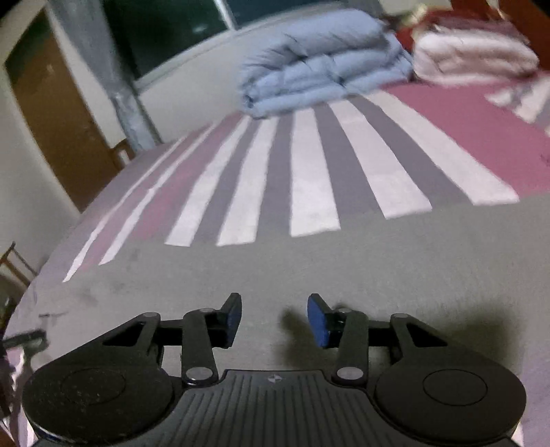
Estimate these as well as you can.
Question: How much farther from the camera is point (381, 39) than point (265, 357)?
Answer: 33.6 centimeters

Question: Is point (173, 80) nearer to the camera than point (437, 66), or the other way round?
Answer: point (437, 66)

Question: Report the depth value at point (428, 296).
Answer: 16.9 centimeters

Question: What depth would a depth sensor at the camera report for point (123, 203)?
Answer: 69.2 centimeters

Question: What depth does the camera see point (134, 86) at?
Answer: 139.3 centimeters

